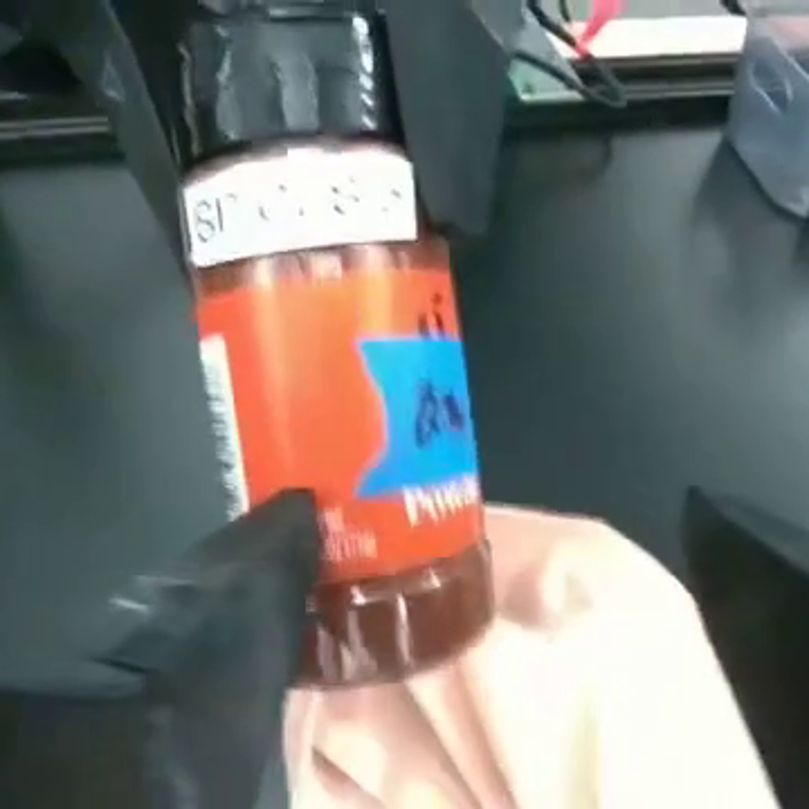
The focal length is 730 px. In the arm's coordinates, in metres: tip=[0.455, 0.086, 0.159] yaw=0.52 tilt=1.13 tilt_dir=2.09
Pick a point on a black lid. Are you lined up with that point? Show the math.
Black lid: at (286, 57)
Going straight down, the gripper lands at: (508, 594)
Gap right in the image: about -0.034 m
Gap up in the image: about 0.049 m
Image right, in the arm's axes = (cos(yaw), sin(yaw)) = (cos(0.52), sin(0.52)) = (0.868, 0.497)
Image up, in the arm's axes = (-sin(yaw), cos(yaw)) = (-0.497, 0.868)
Move = gap right * image right + gap up * image up = -0.034 * (0.868, 0.497) + 0.049 * (-0.497, 0.868) = (-0.054, 0.026) m
Target = tip + move = (0.455, 0.086) + (-0.054, 0.026) = (0.401, 0.112) m
Length of the move = sqrt((-0.054)^2 + 0.026^2) = 0.060 m
Lined up (within 0.02 m)? 0.060 >= 0.02, so no
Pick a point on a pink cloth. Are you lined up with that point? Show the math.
Pink cloth: at (576, 715)
Going straight down, the gripper lands at: (508, 594)
Gap right in the image: about 0.027 m
Gap up in the image: about 0.021 m, after correcting for the viewing angle (in raw pixels, the point is below the landing spot)
Image right, in the arm's axes = (cos(yaw), sin(yaw)) = (cos(0.52), sin(0.52)) = (0.868, 0.497)
Image up, in the arm's axes = (-sin(yaw), cos(yaw)) = (-0.497, 0.868)
Move = gap right * image right + gap up * image up = 0.027 * (0.868, 0.497) + 0.021 * (-0.497, 0.868) = (0.013, 0.032) m
Target = tip + move = (0.455, 0.086) + (0.013, 0.032) = (0.468, 0.118) m
Length of the move = sqrt(0.013^2 + 0.032^2) = 0.035 m
Lined up (within 0.02 m)? 0.035 >= 0.02, so no
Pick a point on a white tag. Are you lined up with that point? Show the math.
White tag: at (311, 198)
Going straight down, the gripper lands at: (508, 594)
Gap right in the image: about -0.030 m
Gap up in the image: about 0.034 m
Image right, in the arm's axes = (cos(yaw), sin(yaw)) = (cos(0.52), sin(0.52)) = (0.868, 0.497)
Image up, in the arm's axes = (-sin(yaw), cos(yaw)) = (-0.497, 0.868)
Move = gap right * image right + gap up * image up = -0.030 * (0.868, 0.497) + 0.034 * (-0.497, 0.868) = (-0.043, 0.015) m
Target = tip + move = (0.455, 0.086) + (-0.043, 0.015) = (0.412, 0.101) m
Length of the move = sqrt((-0.043)^2 + 0.015^2) = 0.046 m
Lined up (within 0.02 m)? 0.046 >= 0.02, so no
